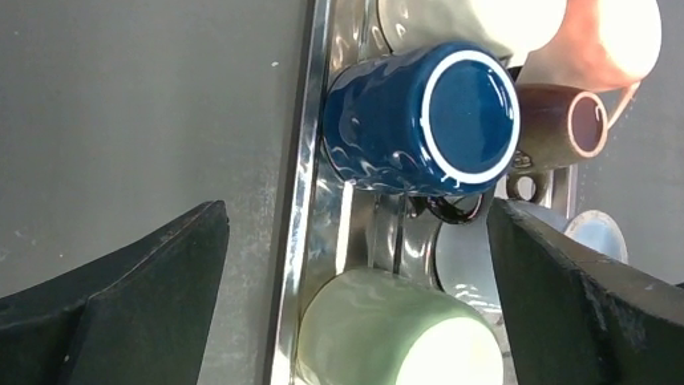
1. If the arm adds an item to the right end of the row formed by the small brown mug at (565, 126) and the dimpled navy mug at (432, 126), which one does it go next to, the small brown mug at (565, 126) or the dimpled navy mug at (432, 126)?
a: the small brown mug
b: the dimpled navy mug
a
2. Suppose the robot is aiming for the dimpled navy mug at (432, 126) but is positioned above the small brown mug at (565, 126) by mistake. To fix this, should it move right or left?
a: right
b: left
b
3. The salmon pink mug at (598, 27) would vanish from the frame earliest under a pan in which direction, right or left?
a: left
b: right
a
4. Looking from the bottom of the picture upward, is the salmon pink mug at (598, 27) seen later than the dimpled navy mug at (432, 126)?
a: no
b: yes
b
